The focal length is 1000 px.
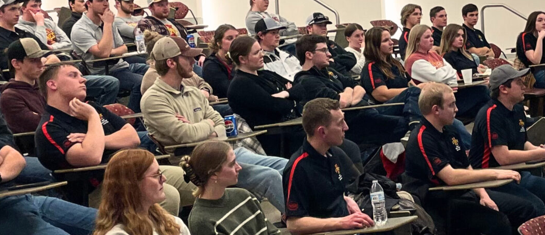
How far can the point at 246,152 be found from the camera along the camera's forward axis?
6.87 metres

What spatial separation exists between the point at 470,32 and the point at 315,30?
2.45m

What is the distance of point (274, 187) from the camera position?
21.6ft

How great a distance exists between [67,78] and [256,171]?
1522 millimetres

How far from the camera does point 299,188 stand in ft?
16.4

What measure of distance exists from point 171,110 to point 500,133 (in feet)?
7.31

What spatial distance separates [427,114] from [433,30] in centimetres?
583

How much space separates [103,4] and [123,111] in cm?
244

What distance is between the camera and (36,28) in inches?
392

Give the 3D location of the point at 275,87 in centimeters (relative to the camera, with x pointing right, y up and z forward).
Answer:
(3, 23, 765)

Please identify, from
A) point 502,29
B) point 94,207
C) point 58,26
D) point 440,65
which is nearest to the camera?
point 94,207

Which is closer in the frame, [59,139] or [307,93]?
[59,139]

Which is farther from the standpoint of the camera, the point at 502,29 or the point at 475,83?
the point at 502,29

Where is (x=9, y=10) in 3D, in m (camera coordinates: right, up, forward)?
(-2.23, 0.91, 8.94)

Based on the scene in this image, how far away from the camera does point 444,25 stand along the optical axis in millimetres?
12858

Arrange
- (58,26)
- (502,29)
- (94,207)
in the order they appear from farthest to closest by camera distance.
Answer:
1. (502,29)
2. (58,26)
3. (94,207)

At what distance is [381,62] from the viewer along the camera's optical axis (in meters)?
9.24

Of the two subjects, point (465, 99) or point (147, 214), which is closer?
point (147, 214)

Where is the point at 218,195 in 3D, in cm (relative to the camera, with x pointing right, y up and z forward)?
(-24, -35, 459)

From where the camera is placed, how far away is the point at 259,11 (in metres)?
13.2

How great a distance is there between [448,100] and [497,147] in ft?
2.94

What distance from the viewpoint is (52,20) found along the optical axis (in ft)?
36.4

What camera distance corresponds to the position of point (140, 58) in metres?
10.2
